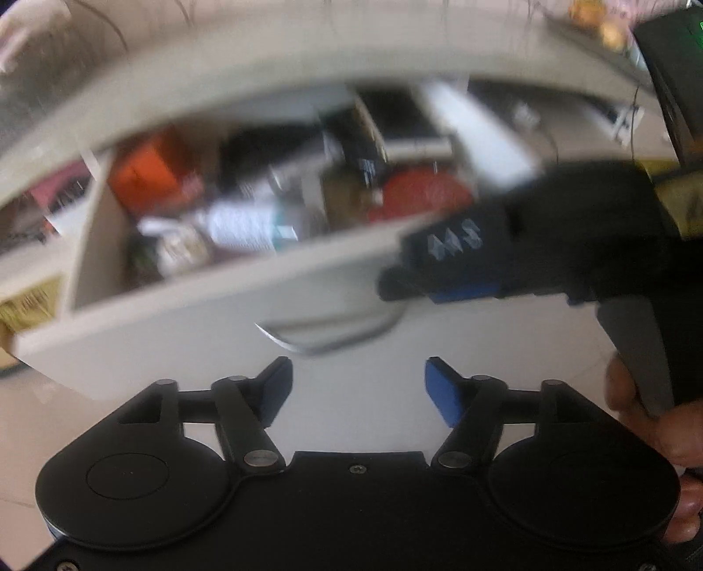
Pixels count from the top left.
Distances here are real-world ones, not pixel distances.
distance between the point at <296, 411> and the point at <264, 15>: 0.402 meters
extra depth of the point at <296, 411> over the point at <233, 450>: 0.147 meters
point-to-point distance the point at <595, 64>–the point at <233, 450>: 0.779 meters
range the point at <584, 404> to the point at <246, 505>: 0.089 meters
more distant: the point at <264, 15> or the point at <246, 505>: The point at <264, 15>
